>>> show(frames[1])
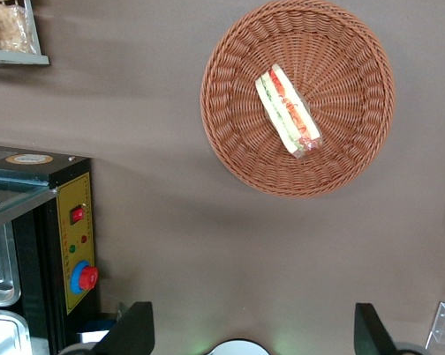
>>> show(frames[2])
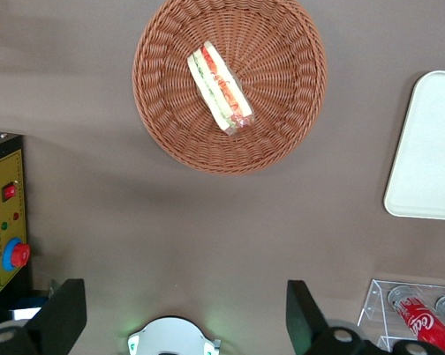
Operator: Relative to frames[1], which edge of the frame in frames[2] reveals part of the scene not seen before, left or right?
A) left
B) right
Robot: B
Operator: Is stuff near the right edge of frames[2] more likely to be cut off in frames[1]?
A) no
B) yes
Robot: B
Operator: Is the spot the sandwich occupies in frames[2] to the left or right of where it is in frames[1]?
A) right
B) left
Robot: B
